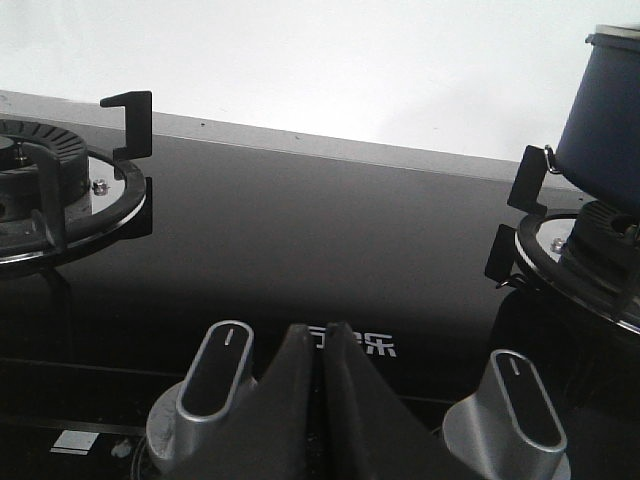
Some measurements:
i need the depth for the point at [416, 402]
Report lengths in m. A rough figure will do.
0.21 m
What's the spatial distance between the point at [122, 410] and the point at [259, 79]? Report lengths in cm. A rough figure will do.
41 cm
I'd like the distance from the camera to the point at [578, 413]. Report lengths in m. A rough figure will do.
0.22 m
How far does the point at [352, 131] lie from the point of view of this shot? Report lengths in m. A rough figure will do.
0.56 m
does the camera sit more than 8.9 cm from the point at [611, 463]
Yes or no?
yes
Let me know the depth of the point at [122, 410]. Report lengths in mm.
188 mm
